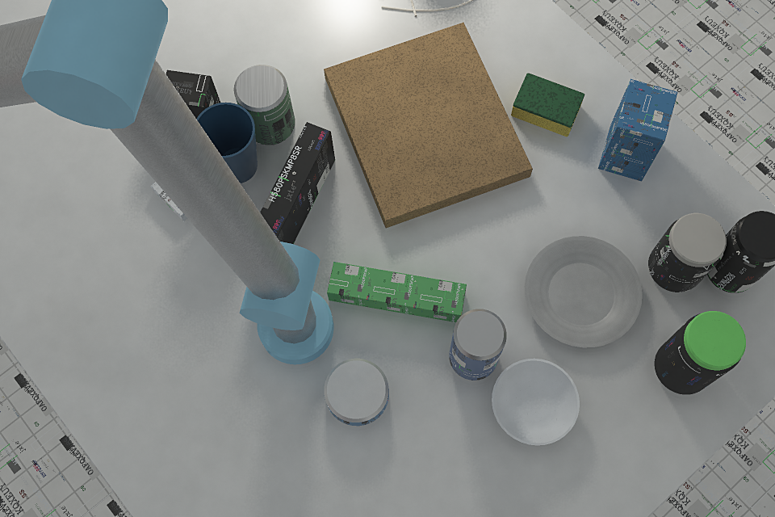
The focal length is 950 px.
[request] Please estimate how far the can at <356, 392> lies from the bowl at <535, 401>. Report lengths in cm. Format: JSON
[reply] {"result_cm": 24}
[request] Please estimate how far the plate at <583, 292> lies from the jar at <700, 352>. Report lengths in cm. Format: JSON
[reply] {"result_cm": 22}
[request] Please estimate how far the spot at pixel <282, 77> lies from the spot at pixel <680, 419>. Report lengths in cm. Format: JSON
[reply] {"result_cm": 71}
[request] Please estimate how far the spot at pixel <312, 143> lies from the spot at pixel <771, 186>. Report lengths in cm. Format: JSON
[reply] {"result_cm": 130}
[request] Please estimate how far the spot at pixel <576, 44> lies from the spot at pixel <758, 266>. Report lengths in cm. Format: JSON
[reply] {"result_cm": 45}
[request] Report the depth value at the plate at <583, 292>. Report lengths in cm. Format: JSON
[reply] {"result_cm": 131}
